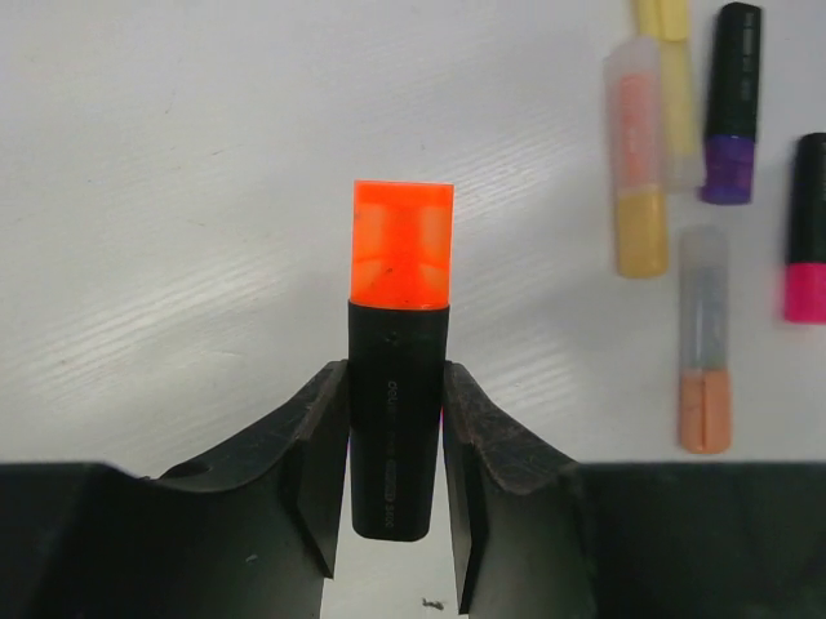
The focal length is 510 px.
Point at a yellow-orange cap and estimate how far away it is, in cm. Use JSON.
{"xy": [403, 219], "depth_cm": 12.6}
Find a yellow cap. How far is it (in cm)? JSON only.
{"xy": [664, 19], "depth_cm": 24.8}
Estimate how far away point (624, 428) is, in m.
0.259
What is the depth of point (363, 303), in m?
0.132
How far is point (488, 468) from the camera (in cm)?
7.2
